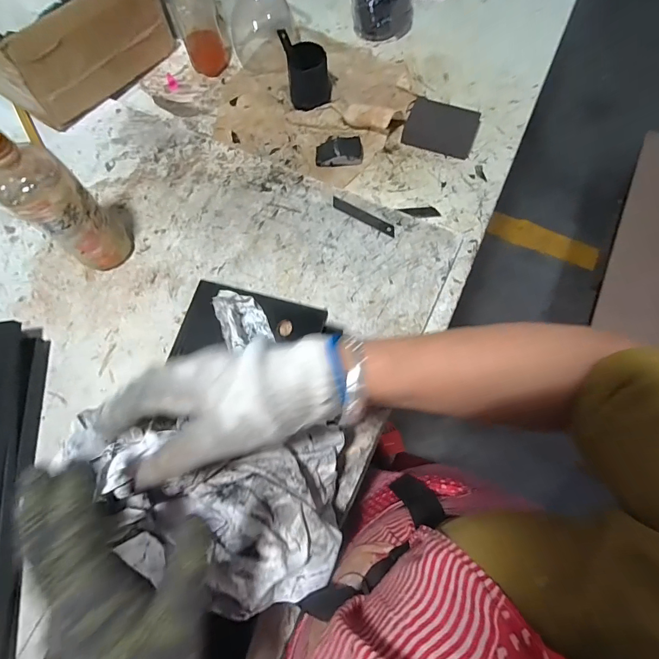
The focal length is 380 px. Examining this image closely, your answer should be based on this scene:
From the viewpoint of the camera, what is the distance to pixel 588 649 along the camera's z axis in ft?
0.475

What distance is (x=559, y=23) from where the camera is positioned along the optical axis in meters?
0.642

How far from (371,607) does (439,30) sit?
2.750 ft

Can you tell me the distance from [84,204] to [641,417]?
20.51 inches

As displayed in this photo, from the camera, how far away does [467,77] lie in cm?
62.0

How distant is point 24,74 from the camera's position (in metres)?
0.497

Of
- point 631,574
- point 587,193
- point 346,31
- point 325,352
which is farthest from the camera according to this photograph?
point 587,193

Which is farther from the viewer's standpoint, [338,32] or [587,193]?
[587,193]

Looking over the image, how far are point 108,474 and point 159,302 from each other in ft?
0.880

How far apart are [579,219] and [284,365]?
175.0 centimetres

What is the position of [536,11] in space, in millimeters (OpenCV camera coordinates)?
(349, -538, 645)

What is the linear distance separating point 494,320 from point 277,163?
0.964m

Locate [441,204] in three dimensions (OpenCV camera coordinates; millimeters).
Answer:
(161, -179, 548)

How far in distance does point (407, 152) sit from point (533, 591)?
21.89 inches

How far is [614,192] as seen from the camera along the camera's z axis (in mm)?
1505

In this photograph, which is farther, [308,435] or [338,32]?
[338,32]

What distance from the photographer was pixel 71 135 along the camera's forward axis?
58.4 cm

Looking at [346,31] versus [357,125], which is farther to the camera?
[346,31]

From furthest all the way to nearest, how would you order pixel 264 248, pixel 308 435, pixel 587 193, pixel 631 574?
pixel 587 193, pixel 264 248, pixel 308 435, pixel 631 574

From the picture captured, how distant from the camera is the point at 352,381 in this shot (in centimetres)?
24.0

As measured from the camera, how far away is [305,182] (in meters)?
0.547

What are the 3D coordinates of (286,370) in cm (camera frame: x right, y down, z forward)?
(-2.6, 2.5, 23.3)

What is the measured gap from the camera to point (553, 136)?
5.397 ft
